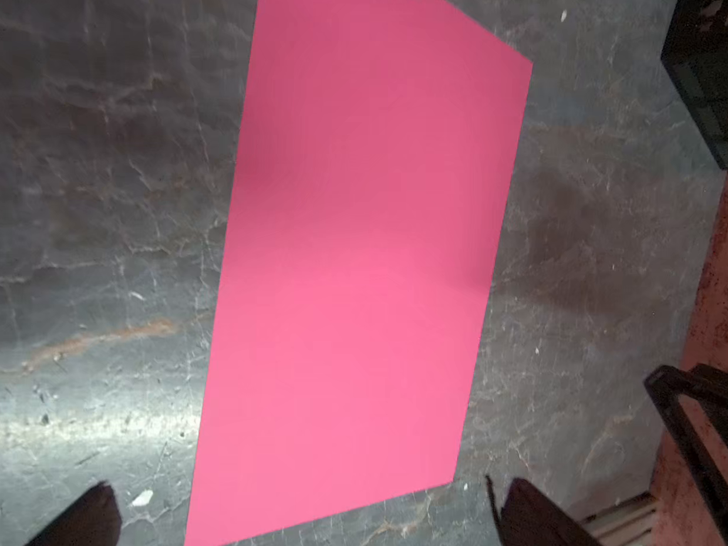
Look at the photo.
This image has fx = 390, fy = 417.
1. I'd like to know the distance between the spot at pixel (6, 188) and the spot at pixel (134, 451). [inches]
4.4in
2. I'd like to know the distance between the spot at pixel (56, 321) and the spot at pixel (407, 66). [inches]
8.4in
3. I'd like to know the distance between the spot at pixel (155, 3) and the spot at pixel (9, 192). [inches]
3.4in
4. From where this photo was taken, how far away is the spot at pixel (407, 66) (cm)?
23.1cm
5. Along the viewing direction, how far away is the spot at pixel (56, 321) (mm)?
137mm
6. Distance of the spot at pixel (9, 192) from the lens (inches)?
4.9in
